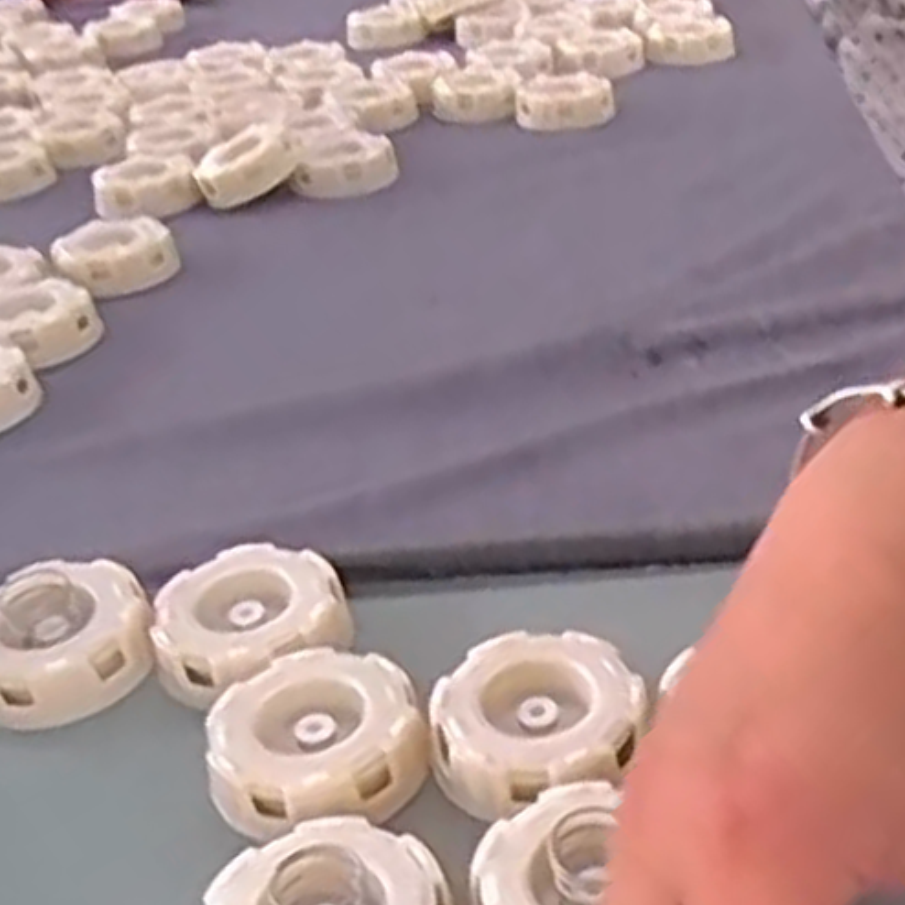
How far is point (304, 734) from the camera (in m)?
0.39
